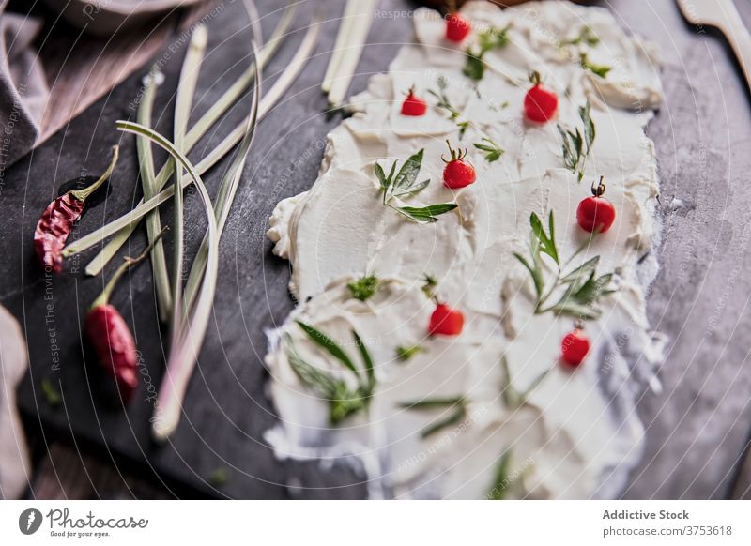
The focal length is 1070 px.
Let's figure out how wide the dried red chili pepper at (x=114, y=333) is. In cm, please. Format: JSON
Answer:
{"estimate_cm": 1.9}
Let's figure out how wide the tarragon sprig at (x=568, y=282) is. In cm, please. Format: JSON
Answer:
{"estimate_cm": 3.9}
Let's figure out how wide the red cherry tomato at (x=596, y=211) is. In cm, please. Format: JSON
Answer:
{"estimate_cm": 1.7}
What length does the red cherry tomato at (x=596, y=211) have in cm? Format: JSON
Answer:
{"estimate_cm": 2.4}
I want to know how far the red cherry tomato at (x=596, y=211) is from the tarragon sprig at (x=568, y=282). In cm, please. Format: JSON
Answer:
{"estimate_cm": 3.5}
